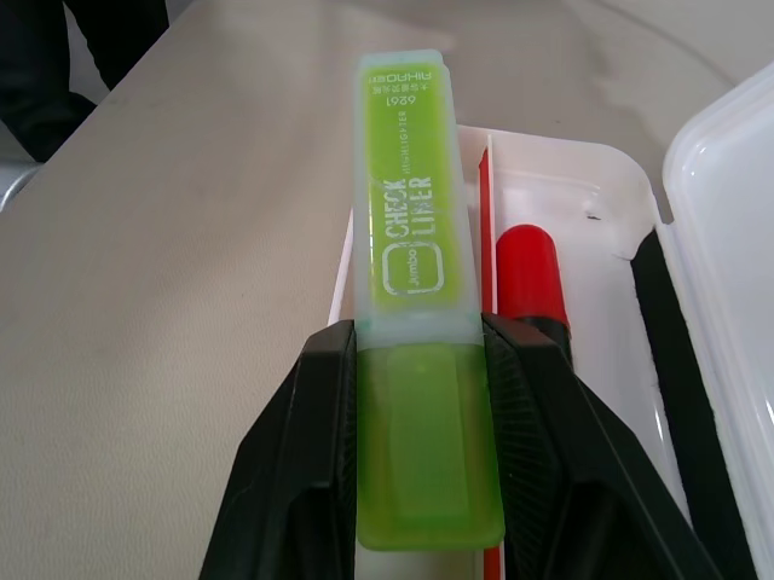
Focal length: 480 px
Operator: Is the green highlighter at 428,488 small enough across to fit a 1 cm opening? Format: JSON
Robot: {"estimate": false}
